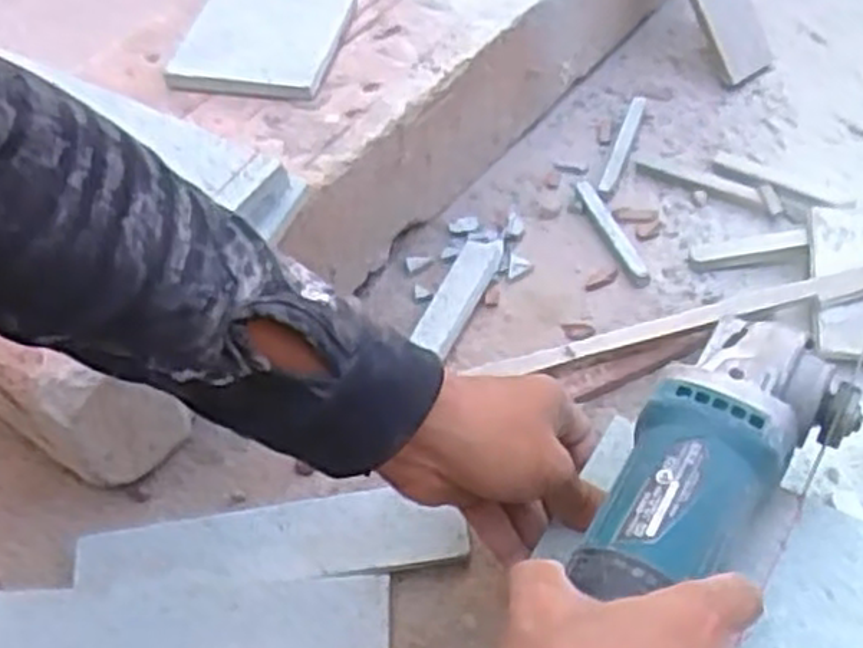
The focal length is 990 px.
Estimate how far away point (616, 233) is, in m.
0.643
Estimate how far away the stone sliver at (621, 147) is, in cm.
69.8
